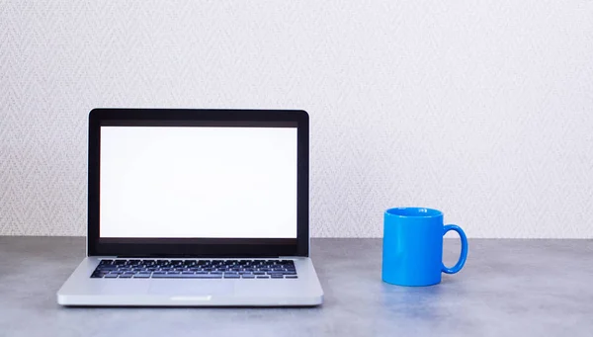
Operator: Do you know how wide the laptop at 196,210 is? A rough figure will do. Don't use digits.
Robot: One foot.
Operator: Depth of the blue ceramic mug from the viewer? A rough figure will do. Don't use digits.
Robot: Five feet.
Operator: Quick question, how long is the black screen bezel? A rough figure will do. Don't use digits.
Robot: One foot.
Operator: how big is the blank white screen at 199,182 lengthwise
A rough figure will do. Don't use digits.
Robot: One foot.
